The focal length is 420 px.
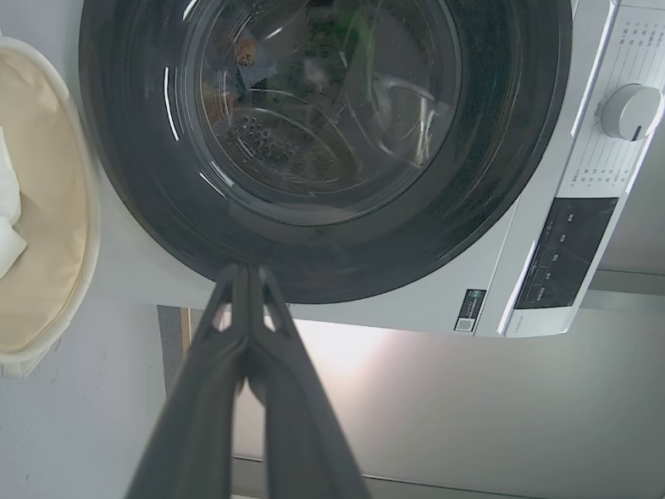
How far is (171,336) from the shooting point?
4.639 feet

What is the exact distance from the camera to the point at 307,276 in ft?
1.69

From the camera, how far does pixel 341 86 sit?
487 millimetres

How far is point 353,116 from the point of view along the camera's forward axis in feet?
1.64

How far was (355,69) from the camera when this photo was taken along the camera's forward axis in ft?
1.56

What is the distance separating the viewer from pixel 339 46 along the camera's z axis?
1.518ft

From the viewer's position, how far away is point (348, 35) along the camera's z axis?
0.45 metres

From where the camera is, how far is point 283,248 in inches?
20.08

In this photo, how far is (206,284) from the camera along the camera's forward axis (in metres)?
0.56
